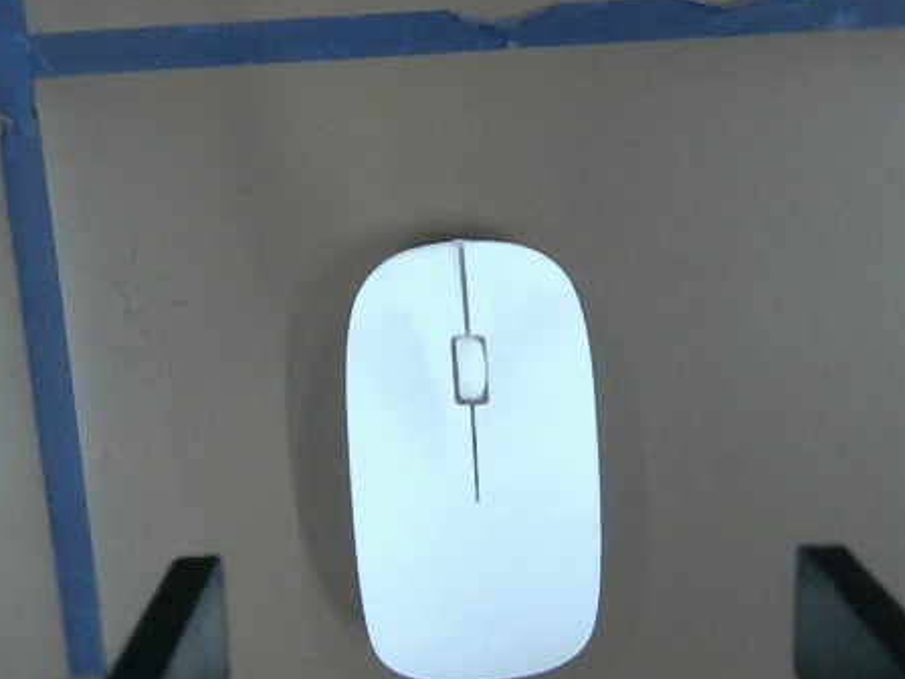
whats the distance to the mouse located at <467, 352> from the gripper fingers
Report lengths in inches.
2.4
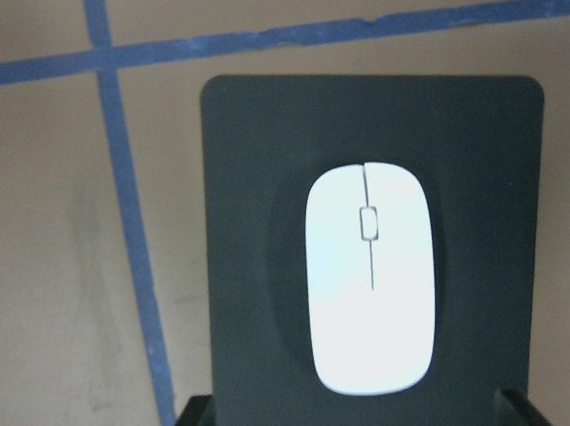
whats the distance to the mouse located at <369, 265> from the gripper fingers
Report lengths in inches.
2.9
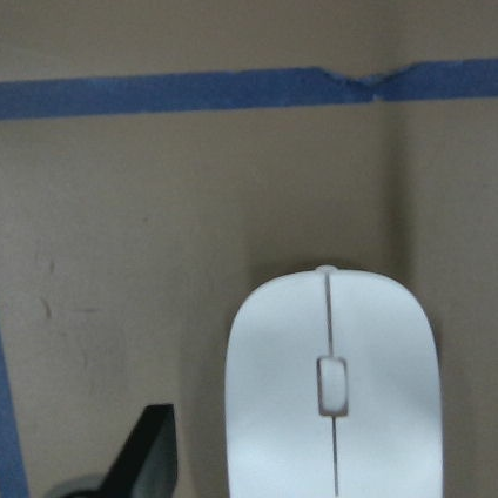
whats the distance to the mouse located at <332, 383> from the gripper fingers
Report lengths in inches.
0.9
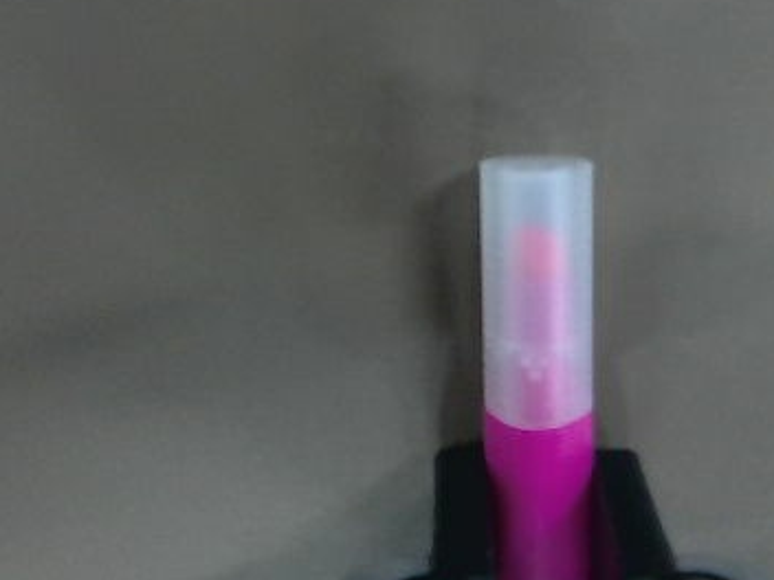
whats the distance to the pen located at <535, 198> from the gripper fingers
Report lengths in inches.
2.2
